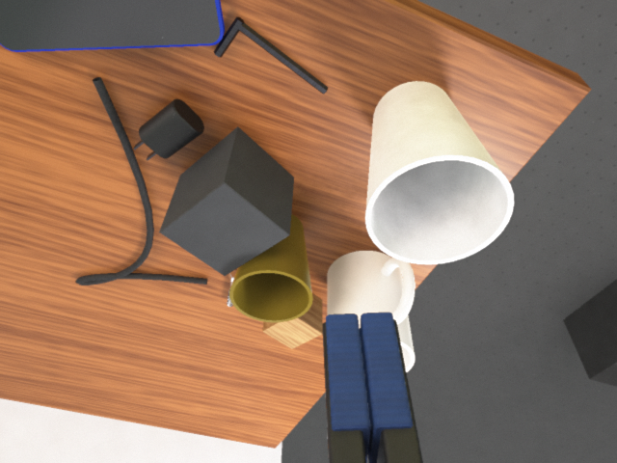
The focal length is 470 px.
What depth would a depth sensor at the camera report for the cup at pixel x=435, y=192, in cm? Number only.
34.2
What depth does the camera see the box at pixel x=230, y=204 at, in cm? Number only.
33.0
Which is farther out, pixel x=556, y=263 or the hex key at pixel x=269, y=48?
pixel x=556, y=263
